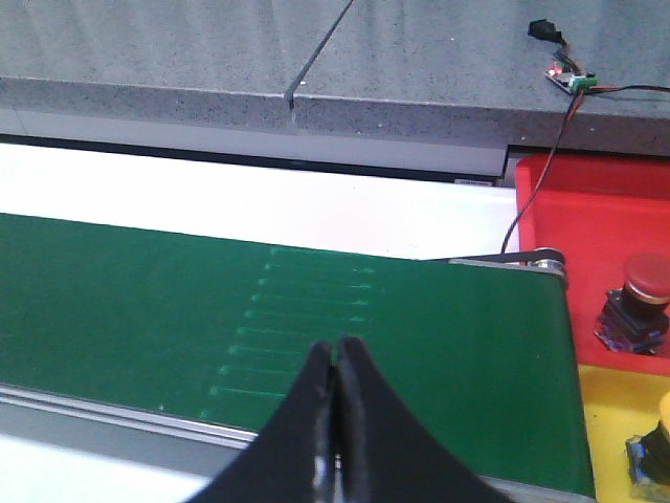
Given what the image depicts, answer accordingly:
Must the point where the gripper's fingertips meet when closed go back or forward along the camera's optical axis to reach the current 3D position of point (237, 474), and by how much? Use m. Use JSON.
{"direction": "back", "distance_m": 0.049}

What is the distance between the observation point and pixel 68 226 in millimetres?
423

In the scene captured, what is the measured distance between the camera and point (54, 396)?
30.7 cm

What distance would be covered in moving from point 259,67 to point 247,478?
559 mm

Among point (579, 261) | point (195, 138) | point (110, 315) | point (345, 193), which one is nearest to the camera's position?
point (110, 315)

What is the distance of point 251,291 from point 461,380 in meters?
0.150

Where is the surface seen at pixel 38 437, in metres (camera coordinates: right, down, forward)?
(-0.206, 0.139, 0.365)

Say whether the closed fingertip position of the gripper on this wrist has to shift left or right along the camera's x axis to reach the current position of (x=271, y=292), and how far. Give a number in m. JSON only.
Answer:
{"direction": "left", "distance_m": 0.045}

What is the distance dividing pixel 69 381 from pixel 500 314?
269mm

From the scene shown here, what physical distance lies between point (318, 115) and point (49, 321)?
31.1cm

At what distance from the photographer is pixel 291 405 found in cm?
8.6

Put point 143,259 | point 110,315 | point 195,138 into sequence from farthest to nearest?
point 195,138 > point 143,259 > point 110,315

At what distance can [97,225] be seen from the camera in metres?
0.422

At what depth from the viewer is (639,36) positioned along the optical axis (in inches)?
23.33

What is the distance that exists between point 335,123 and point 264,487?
0.491m

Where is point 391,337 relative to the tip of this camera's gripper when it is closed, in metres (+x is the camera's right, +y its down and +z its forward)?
(0.034, 0.030, 0.206)

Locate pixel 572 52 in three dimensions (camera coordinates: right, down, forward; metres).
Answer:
(0.261, -0.203, 0.566)

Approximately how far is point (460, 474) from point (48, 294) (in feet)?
1.222

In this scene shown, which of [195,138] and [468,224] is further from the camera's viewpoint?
[195,138]

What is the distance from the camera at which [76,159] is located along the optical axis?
636 mm

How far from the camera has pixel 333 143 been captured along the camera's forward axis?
567 mm

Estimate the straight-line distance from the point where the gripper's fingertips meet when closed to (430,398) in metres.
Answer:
0.191

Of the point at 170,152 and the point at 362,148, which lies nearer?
the point at 362,148

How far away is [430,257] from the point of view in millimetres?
476

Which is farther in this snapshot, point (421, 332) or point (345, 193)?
point (345, 193)

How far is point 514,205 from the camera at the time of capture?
0.523 meters

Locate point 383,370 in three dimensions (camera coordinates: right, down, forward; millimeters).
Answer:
(31, 77, 306)
